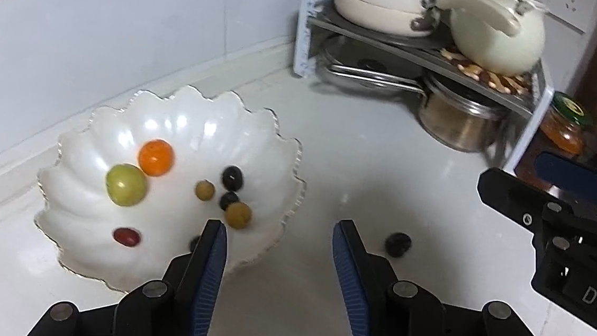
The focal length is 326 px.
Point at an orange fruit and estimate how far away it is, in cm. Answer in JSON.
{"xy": [157, 157], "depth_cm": 36.4}
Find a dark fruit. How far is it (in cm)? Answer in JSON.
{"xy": [398, 244], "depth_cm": 31.2}
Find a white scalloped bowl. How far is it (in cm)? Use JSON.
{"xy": [82, 157], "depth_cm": 33.9}
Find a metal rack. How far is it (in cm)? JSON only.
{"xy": [411, 48], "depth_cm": 42.8}
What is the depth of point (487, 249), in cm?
32.5
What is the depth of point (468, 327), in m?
0.06
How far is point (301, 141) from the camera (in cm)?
46.0
